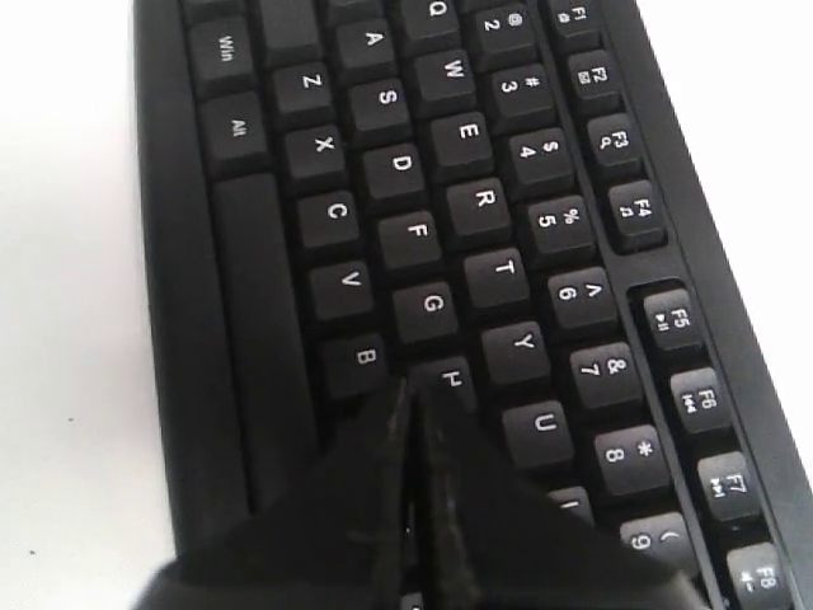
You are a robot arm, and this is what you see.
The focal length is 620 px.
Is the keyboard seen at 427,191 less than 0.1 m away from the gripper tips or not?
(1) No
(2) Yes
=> (2) Yes
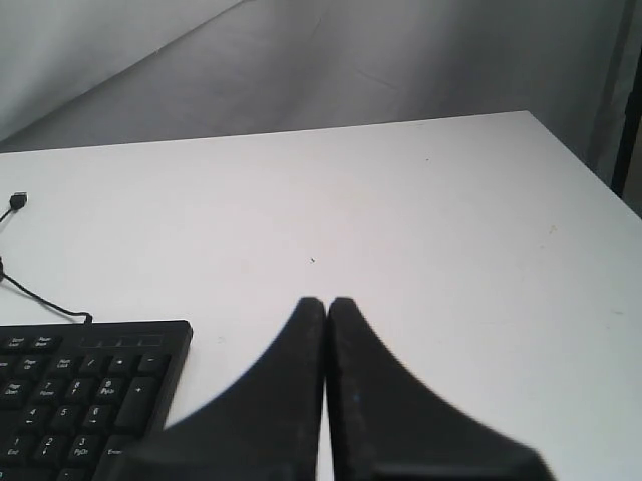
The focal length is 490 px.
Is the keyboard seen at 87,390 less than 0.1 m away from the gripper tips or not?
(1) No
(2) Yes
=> (1) No
